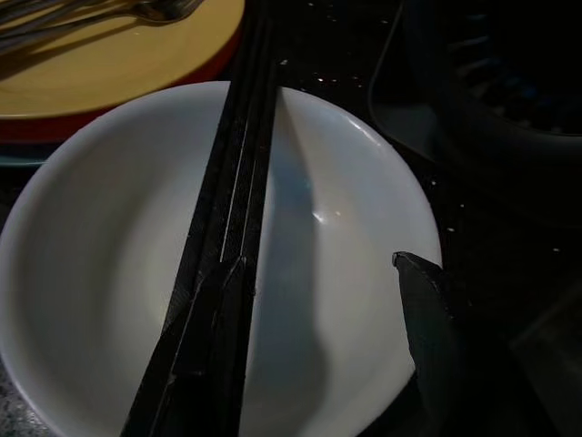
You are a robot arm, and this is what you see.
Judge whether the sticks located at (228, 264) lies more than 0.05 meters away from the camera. Yes.
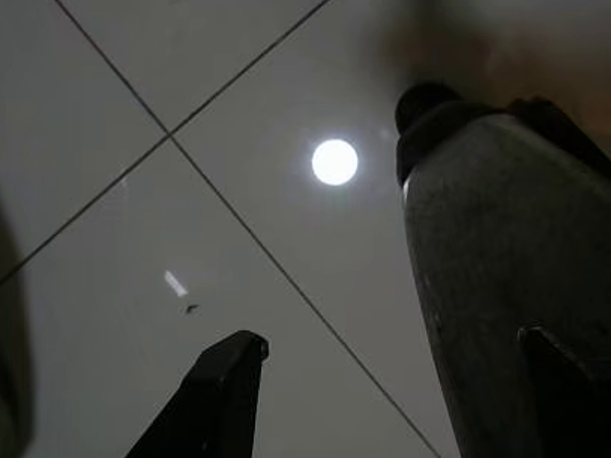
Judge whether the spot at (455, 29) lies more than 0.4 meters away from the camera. Yes.
